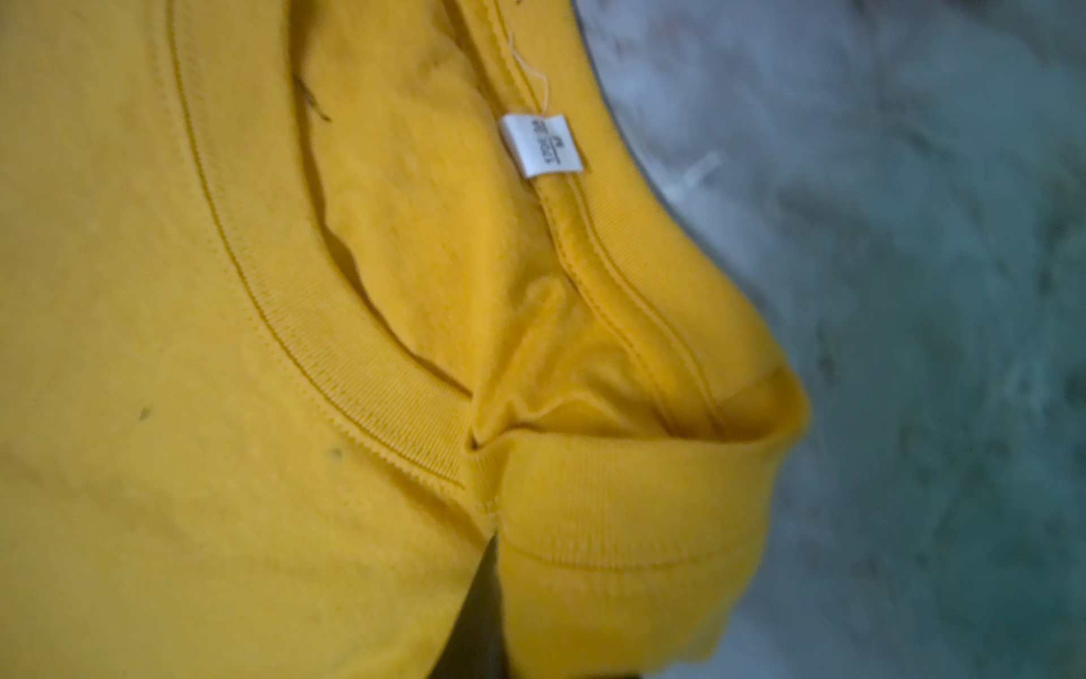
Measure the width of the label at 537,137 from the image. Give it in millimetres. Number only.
16
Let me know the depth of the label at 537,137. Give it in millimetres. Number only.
91
